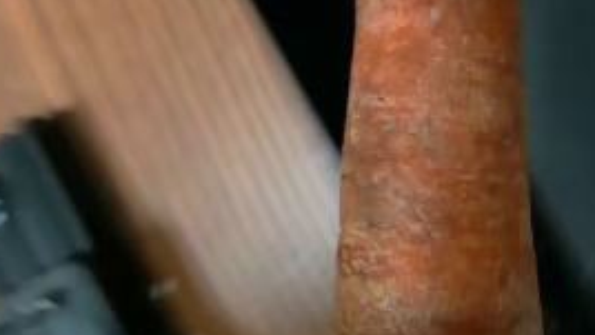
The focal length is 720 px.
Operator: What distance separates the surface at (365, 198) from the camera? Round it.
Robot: About 9 centimetres from the camera.
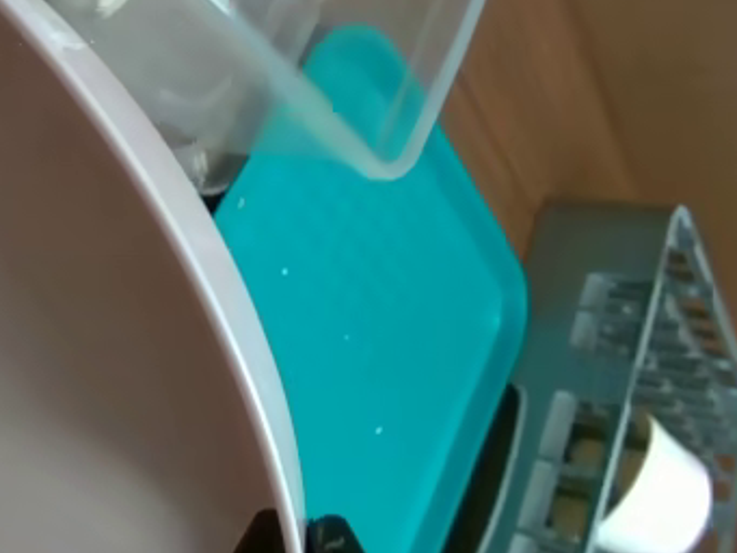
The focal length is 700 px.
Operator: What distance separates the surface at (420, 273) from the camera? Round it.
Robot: About 45 centimetres from the camera.
